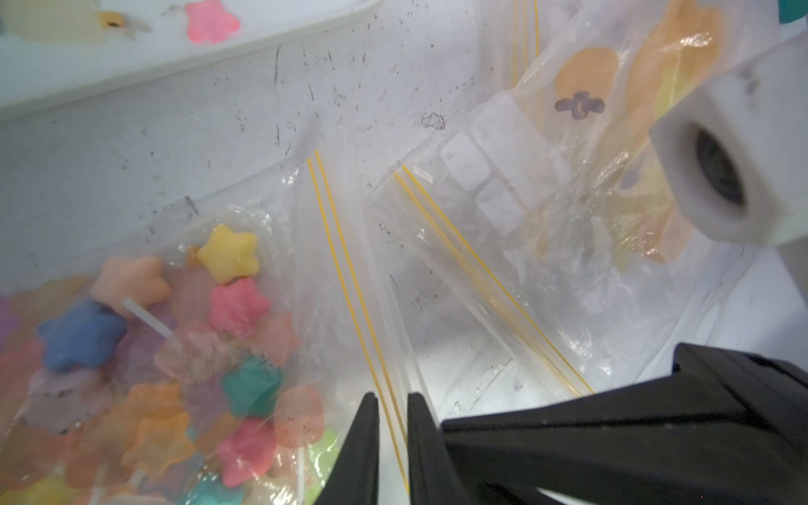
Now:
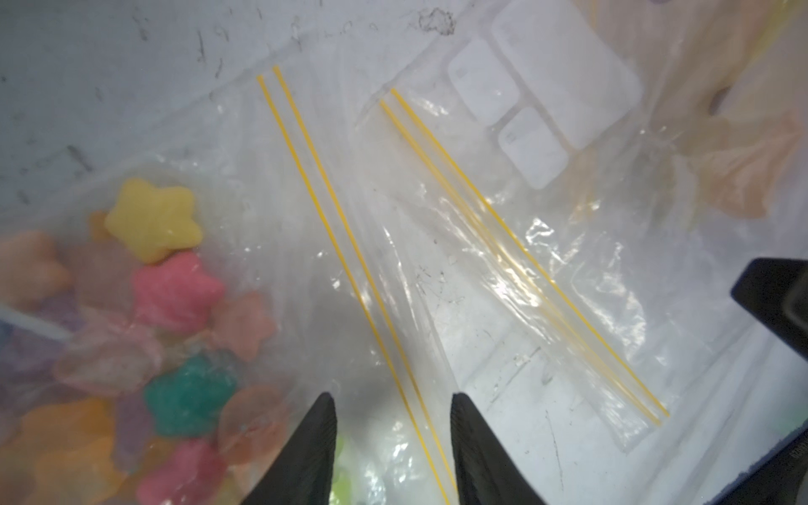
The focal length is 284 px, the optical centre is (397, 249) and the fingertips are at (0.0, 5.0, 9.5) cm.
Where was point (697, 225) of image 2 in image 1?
[614, 265]
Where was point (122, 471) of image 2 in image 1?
[192, 439]
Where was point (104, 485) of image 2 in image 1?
[181, 449]
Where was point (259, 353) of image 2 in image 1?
[287, 358]
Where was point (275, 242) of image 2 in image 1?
[305, 275]
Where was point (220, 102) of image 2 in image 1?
[284, 171]
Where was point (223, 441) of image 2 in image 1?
[275, 425]
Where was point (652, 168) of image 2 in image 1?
[579, 225]
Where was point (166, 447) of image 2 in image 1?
[234, 424]
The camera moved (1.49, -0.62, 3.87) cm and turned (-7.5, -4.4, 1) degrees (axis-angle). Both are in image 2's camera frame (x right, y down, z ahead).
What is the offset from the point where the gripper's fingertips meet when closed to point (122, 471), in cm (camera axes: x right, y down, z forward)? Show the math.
Same point in image 1: (192, 439)
Lens distortion: small
With the camera's turn undone = (192, 439) rotated by (7.5, 4.4, -1) degrees = (239, 385)
Disparity in x = 239 - 122 = 117 px
Pixels from centre = 239 - 397 = -158 px
Depth = (focal length * move right - pixels from centre * move ahead) / disparity = (284 * 1.49 - (-158) * 3.87) / 117 = (423.16 - (-611.46)) / 117 = 1034.62 / 117 = 8.8 cm
Right of the camera ~ -8.6 cm
Down from the camera ~ 6.5 cm
Offset = (right, down, depth) - fingertips = (-8.6, 6.5, 8.8) - (0.0, 5.0, 9.5) = (-8.6, 1.5, -0.7) cm
Between the fingers? no
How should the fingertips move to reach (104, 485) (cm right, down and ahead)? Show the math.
Same point in image 1: (181, 449)
Lens distortion: small
With the camera's turn undone = (181, 449) rotated by (7.5, 4.4, -1) degrees = (231, 393)
Disparity in x = 231 - 104 = 127 px
Pixels from centre = 231 - 397 = -166 px
Depth = (focal length * move right - pixels from centre * move ahead) / disparity = (284 * 1.49 - (-166) * 3.87) / 127 = (423.16 - (-642.42)) / 127 = 1065.58 / 127 = 8.4 cm
Right of the camera ~ -8.8 cm
Down from the camera ~ 6.6 cm
Offset = (right, down, depth) - fingertips = (-8.8, 6.6, 8.4) - (0.0, 5.0, 9.5) = (-8.8, 1.6, -1.1) cm
Between the fingers? no
